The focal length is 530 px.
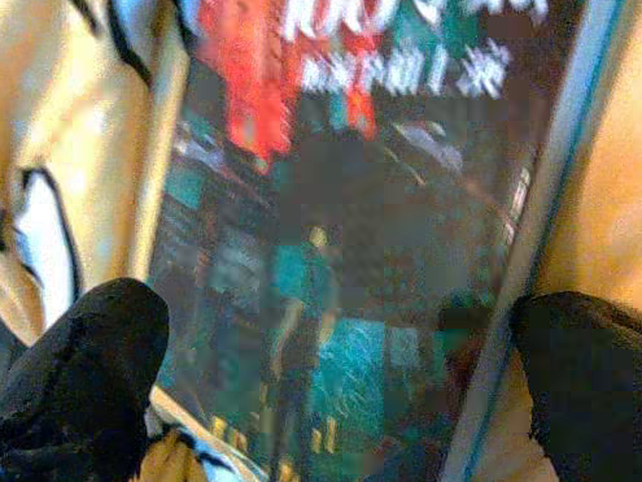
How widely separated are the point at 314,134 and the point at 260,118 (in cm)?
2.4

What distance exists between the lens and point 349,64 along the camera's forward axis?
12.2cm

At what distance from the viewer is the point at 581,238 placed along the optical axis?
3.91 inches

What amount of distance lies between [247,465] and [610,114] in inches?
5.11

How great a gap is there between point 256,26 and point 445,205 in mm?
81

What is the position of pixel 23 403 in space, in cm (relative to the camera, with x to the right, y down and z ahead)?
(-3.5, 1.9, 5.9)

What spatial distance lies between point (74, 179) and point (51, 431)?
162mm

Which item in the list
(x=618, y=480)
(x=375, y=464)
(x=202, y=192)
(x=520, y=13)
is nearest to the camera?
(x=618, y=480)

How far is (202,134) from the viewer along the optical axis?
0.170 metres

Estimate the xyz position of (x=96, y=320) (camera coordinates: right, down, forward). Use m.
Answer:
(-0.033, 0.012, 0.077)

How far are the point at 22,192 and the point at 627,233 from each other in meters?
0.224

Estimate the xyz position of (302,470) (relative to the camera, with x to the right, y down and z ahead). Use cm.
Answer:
(-0.5, 6.1, 13.6)

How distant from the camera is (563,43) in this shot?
90 millimetres

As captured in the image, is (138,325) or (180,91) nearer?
(138,325)

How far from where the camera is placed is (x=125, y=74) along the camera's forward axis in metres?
0.192

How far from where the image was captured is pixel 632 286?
0.095 metres

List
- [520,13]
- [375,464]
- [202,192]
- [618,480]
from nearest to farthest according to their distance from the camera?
[618,480] < [520,13] < [375,464] < [202,192]

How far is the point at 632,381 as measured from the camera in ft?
0.232

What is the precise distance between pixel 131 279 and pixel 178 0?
122 mm

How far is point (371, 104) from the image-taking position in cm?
11.7

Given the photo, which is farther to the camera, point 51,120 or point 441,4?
point 51,120

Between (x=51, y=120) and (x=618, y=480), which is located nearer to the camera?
(x=618, y=480)

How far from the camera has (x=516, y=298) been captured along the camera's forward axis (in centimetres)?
10.1
